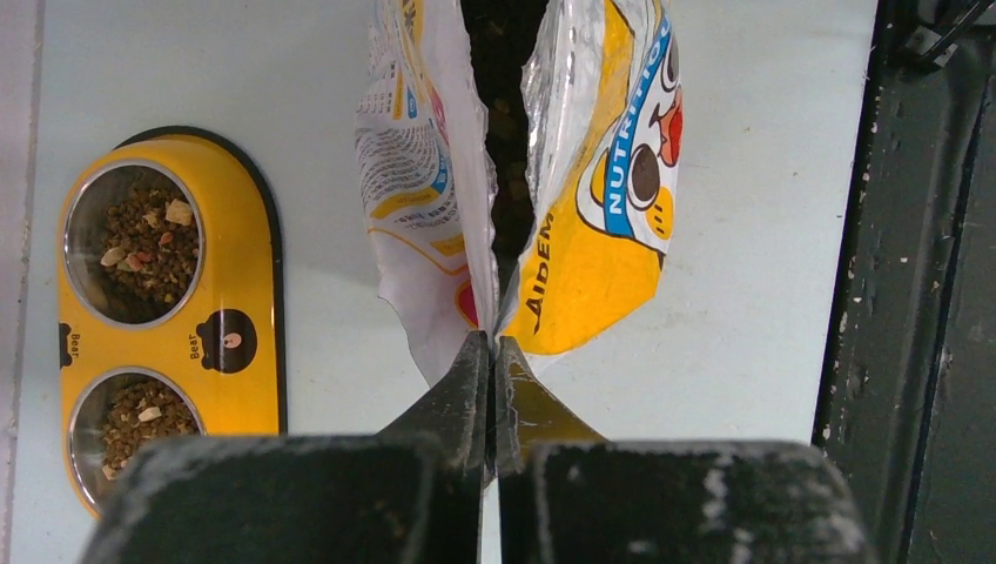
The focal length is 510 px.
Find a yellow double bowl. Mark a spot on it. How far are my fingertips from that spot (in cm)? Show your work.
Where the fingertips would meet: at (493, 343), depth ~ 14.9 cm
Yellow double bowl: at (206, 349), depth ~ 39.6 cm
Ahead = object depth - fingertip depth = 39.6 - 14.9 = 24.7 cm
Right of the fingertips ~ -23.1 cm
Down from the fingertips ~ 3.5 cm
Distance = sqrt(ahead**2 + right**2 + down**2) = sqrt(24.7**2 + (-23.1)**2 + 3.5**2) = 34.0 cm
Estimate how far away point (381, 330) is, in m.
0.416
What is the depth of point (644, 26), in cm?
16.4
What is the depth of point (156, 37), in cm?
45.0
